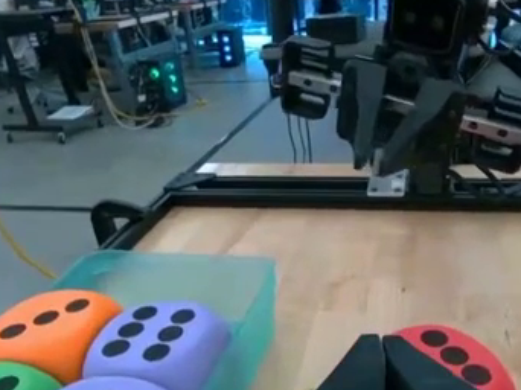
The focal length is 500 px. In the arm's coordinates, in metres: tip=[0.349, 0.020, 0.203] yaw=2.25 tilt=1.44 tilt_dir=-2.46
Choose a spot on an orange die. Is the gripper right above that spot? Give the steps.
Orange die: pixel (41, 335)
Where the gripper would land: below the image
Gap right in the image ≈ -0.211 m
Gap up in the image ≈ 0.180 m
Image right, in the arm's axes = (cos(yaw), sin(yaw)) = (cos(2.25), sin(2.25)) = (-0.628, 0.778)
Image up, in the arm's axes = (-sin(yaw), cos(yaw)) = (-0.778, -0.628)
Move = gap right · image right + gap up · image up = -0.211 · (-0.628, 0.778) + 0.180 · (-0.778, -0.628) = (-0.008, -0.277) m
New position = tip + move = (0.349, 0.020) + (-0.008, -0.277) = (0.341, -0.257) m
Distance to move = √((-0.008)² + (-0.277)²) = 0.277 m
Lined up (within 0.02 m)? 0.277 ≥ 0.02, so no
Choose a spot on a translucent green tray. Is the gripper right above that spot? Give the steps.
Translucent green tray: pixel (230, 282)
Where the gripper would land: below the image
Gap right in the image ≈ -0.109 m
Gap up in the image ≈ 0.298 m
Image right, in the arm's axes = (cos(yaw), sin(yaw)) = (cos(2.25), sin(2.25)) = (-0.628, 0.778)
Image up, in the arm's axes = (-sin(yaw), cos(yaw)) = (-0.778, -0.628)
Move = gap right · image right + gap up · image up = -0.109 · (-0.628, 0.778) + 0.298 · (-0.778, -0.628) = (-0.163, -0.272) m
New position = tip + move = (0.349, 0.020) + (-0.163, -0.272) = (0.186, -0.252) m
Distance to move = √((-0.163)² + (-0.272)²) = 0.317 m
Lined up (within 0.02 m)? 0.317 ≥ 0.02, so no
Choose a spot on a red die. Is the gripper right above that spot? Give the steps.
Red die: pixel (444, 343)
Where the gripper would land: below the image
Gap right in the image ≈ 0.053 m
Gap up in the image ≈ 0.158 m
Image right, in the arm's axes = (cos(yaw), sin(yaw)) = (cos(2.25), sin(2.25)) = (-0.628, 0.778)
Image up, in the arm's axes = (-sin(yaw), cos(yaw)) = (-0.778, -0.628)
Move = gap right · image right + gap up · image up = 0.053 · (-0.628, 0.778) + 0.158 · (-0.778, -0.628) = (-0.156, -0.058) m
New position = tip + move = (0.349, 0.020) + (-0.156, -0.058) = (0.193, -0.038) m
Distance to move = √((-0.156)² + (-0.058)²) = 0.166 m
Lined up (within 0.02 m)? 0.166 ≥ 0.02, so no
